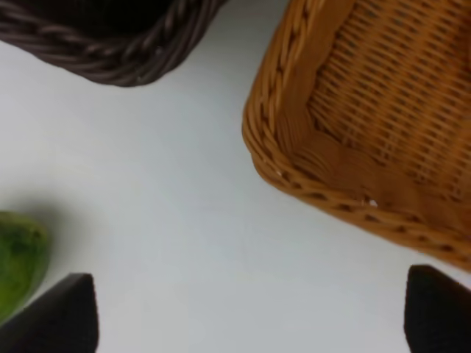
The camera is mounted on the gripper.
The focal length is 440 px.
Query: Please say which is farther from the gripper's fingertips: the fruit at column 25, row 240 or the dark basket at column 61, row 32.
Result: fruit
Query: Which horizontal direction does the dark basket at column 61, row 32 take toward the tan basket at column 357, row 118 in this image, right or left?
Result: right
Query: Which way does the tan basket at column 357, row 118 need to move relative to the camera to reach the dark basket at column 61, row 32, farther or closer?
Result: closer
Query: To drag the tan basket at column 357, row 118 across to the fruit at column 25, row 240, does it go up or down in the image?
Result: down
